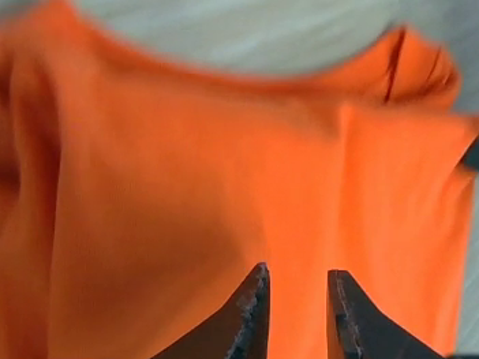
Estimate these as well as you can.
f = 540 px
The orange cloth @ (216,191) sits 17.1cm from the camera.
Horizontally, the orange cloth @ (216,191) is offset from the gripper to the left.
